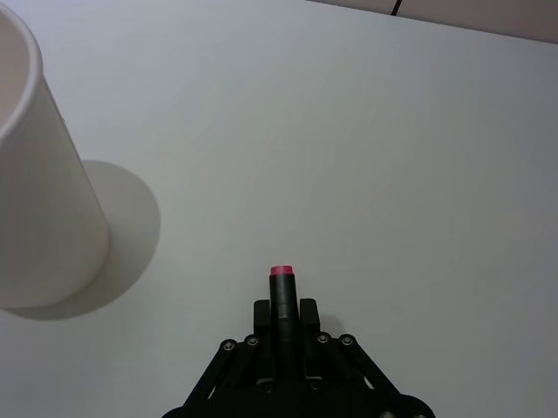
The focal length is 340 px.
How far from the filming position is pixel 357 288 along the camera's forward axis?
21.8 cm

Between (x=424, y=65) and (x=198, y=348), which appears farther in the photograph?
(x=424, y=65)

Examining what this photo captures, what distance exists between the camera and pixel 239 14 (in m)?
0.289

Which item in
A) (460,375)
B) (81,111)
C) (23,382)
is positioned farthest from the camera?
(81,111)

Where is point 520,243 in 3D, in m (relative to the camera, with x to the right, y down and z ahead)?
(0.174, 0.024, 0.244)

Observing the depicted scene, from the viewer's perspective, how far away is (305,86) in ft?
0.878

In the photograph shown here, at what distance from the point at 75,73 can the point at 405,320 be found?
28.4 cm

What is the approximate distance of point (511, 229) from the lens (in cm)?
24.7

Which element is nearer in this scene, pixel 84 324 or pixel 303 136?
pixel 84 324

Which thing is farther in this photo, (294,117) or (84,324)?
(294,117)

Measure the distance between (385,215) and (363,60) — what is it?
138 millimetres

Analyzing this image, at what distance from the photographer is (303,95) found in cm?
26.5

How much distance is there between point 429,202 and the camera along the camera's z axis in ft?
0.808

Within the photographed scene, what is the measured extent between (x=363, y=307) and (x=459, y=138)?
15.9cm

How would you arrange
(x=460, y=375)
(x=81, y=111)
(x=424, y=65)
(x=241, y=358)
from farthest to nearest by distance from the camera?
(x=424, y=65) > (x=81, y=111) > (x=460, y=375) > (x=241, y=358)

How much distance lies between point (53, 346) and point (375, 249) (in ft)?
0.652

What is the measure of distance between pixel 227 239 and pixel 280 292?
2.98 inches

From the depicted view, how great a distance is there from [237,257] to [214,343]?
0.171 ft

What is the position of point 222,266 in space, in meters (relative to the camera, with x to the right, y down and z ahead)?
(-0.033, 0.035, 0.212)

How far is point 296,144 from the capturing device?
24.8 centimetres

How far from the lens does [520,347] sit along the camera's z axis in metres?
0.217

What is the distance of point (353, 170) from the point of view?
0.248m

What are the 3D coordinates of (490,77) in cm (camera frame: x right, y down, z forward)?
(18.7, -11.6, 29.8)
